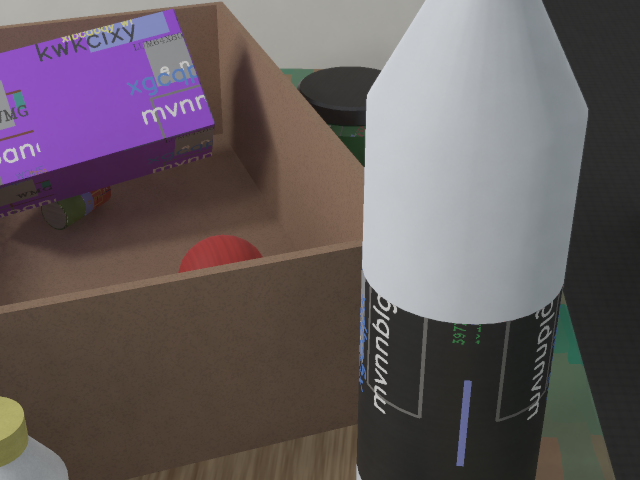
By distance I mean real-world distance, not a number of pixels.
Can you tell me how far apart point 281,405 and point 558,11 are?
338.4 cm

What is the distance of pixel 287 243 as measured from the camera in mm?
770

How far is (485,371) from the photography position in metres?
0.438

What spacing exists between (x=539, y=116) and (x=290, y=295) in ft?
0.646

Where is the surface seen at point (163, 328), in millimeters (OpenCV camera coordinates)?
(-78, 44, 527)

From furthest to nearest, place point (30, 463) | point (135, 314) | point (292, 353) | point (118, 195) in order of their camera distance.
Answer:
point (118, 195) → point (292, 353) → point (135, 314) → point (30, 463)

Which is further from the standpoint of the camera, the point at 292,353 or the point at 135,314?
the point at 292,353

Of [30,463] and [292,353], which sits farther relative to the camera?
[292,353]

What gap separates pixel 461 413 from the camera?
450mm

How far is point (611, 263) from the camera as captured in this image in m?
2.308

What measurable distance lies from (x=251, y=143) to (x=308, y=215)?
139 millimetres

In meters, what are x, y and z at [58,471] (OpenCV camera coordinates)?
(-0.111, 0.098, 0.446)

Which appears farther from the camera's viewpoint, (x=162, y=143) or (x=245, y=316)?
(x=162, y=143)

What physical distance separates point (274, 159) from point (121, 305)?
0.954 ft

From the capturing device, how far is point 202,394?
556 millimetres

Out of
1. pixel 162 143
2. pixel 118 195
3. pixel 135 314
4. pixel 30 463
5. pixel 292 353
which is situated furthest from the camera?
pixel 118 195

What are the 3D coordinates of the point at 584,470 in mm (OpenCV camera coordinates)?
(144, 126, 576)

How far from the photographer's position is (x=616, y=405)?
1900mm

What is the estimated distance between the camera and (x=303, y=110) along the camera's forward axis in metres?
0.691

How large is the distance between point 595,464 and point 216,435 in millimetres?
209

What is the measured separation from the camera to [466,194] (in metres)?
0.395

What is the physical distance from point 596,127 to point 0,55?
239.3 centimetres

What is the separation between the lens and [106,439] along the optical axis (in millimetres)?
549
